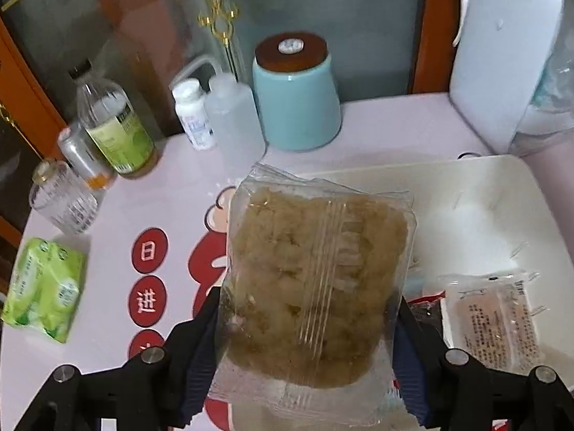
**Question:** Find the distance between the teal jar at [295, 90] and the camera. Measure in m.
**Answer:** 0.349 m

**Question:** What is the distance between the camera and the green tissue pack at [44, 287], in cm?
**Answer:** 31.3 cm

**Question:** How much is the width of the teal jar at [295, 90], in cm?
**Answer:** 10.0 cm

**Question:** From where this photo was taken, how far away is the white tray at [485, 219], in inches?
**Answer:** 13.8 in

